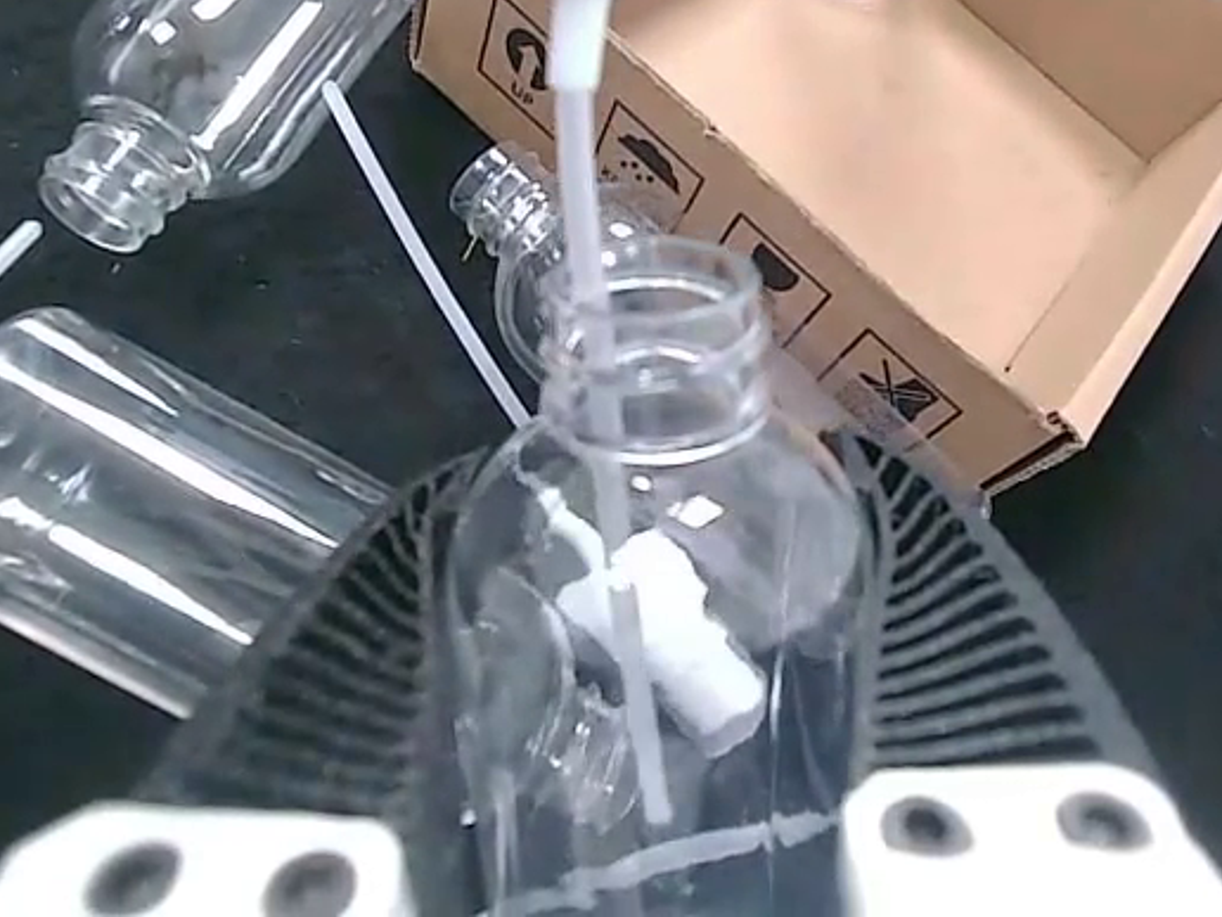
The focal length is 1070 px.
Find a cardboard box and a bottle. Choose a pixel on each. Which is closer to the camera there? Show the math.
Cardboard box: at (976, 181), depth ≈ 28.1 cm
Bottle: at (721, 515), depth ≈ 11.4 cm
Comparison: 11.4 < 28.1
Closer to the camera: bottle
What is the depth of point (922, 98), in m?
0.29
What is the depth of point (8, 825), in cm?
15.4
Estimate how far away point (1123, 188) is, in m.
0.30
